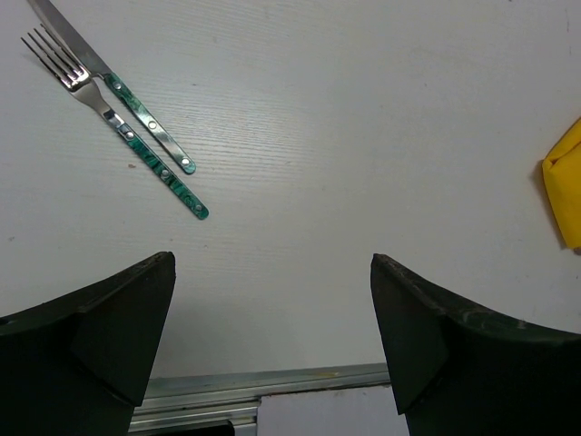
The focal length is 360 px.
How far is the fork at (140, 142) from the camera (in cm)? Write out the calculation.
Actual size ≈ 22.0 cm
Endpoints: (30, 33), (208, 210)
Apparent size = √((208 - 30)² + (210 - 33)²) = 251 px
Depth = focal length × actual size / apparent size = 360 × 22.0 / 251 = 31.6 cm
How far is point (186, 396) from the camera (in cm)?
36.0
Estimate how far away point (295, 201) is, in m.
0.389
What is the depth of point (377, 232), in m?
0.420
